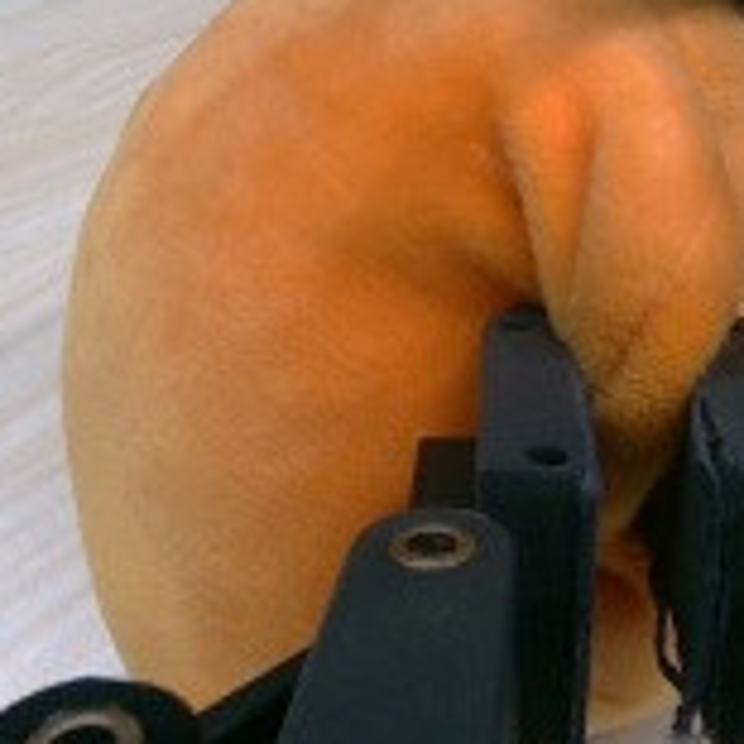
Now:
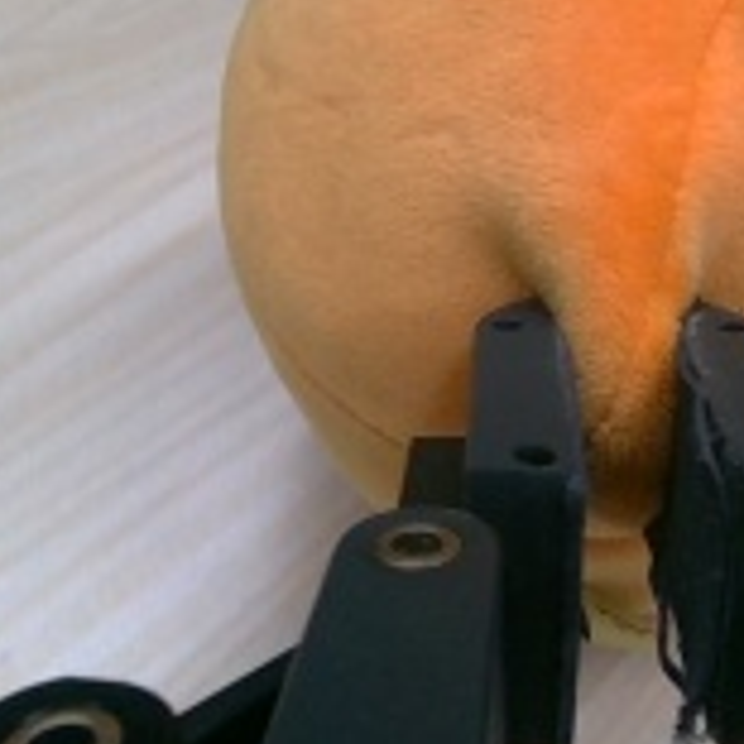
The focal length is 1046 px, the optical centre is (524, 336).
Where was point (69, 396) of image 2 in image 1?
[38, 462]
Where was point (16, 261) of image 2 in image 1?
out of view
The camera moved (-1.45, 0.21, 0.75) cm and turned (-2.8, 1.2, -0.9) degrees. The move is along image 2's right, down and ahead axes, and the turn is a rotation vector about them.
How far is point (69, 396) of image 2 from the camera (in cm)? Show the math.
In image 1: (38, 462)
Lens distortion: small
Corrected for the turn = (38, 462) rotated by (2.8, -1.2, 0.9) degrees = (12, 404)
Parallax in x = 12 − 69 = -57 px
Pixels from centre = 12 − 524 = -512 px
Depth = (focal length × move right − pixels from centre × move ahead) / parallax = (1046 × (-1.45) − (-512) × 0.75) / (-57) = (-1516.7 − (-384)) / (-57) = -1132.7 / (-57) = 19.9 cm
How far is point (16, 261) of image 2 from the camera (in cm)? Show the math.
In image 1: out of view, so can't triangulate
Estimated depth ≈ 21.4 cm
